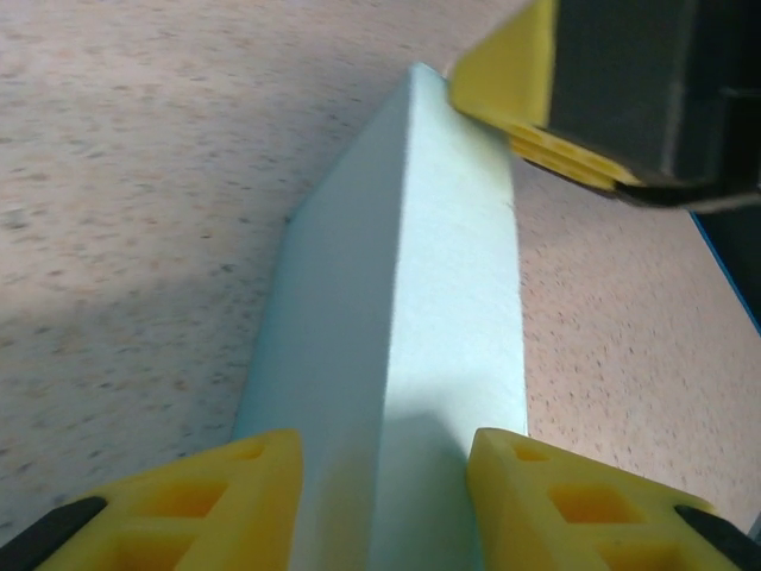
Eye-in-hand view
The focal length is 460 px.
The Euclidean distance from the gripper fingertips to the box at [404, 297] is 3.3 centimeters.
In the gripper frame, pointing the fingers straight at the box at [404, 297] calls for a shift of 0.4 centimeters to the right and 2.3 centimeters up.
